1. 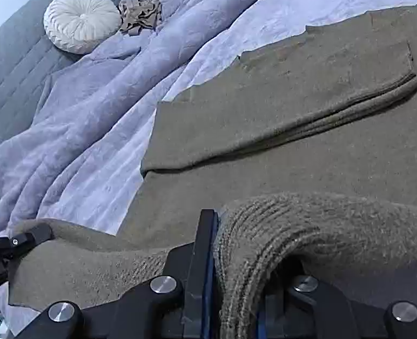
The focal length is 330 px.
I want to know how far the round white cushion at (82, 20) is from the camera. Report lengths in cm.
It's roughly 130.8cm from the lens.
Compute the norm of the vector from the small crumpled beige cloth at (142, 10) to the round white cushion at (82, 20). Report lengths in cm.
Straight line: 28.7cm.
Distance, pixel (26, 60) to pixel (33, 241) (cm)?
125.2cm
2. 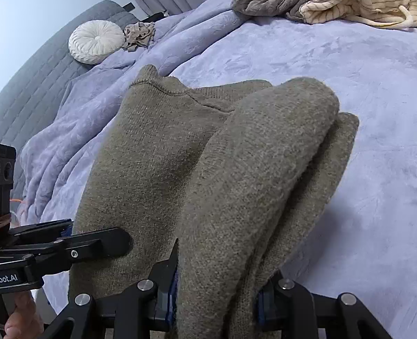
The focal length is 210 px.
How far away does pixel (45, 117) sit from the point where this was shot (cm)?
About 89.5cm.
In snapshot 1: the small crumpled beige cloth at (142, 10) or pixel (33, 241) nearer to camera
Pixel (33, 241) is in front.
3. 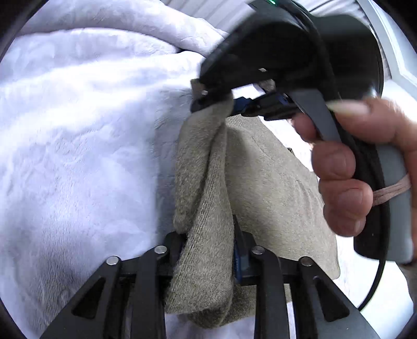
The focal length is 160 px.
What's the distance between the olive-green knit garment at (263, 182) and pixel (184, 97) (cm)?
My estimate is 13.3cm.
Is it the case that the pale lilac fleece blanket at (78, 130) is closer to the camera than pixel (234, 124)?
Yep
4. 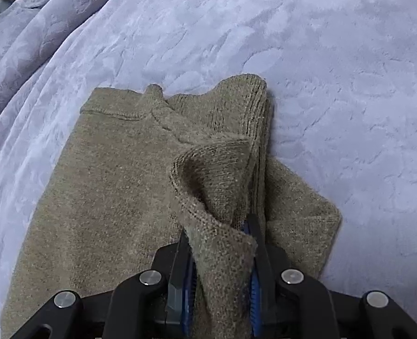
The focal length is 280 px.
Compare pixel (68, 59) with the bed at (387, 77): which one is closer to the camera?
The bed at (387, 77), it seems.
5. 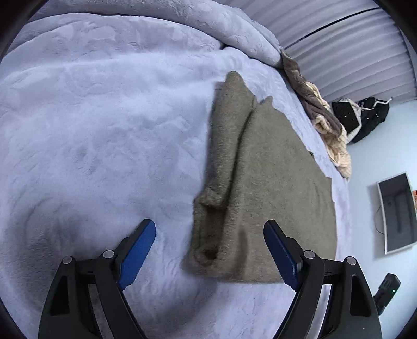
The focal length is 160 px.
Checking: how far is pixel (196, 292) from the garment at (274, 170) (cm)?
I'd say 15.8cm.
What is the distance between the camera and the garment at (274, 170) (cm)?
Depth: 18.7cm.
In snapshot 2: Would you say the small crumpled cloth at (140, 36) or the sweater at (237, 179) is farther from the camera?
The small crumpled cloth.
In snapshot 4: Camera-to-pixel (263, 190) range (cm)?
The camera is 13.1cm from pixel (263, 190).
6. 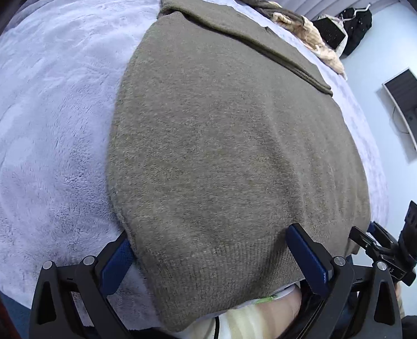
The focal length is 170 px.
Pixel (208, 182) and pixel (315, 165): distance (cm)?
About 13.2cm.
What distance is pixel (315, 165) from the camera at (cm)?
Roughly 16.3cm from the viewpoint.
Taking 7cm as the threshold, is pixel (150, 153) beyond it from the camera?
Yep
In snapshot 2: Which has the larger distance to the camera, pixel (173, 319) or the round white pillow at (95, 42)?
The round white pillow at (95, 42) is further.
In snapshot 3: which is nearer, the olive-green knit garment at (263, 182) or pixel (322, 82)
Pretty sure it's pixel (322, 82).
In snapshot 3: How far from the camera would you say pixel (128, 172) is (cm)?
Estimated at 8.9cm.
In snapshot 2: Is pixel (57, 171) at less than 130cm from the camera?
Yep
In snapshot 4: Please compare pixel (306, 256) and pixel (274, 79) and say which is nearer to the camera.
Pixel (306, 256) is closest.
